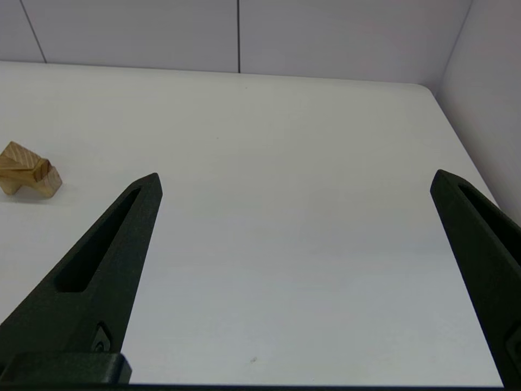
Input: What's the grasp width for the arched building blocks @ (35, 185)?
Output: I'd say 3.0 inches.
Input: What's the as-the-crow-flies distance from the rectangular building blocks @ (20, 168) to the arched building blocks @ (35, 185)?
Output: Estimated: 1.0 inches.
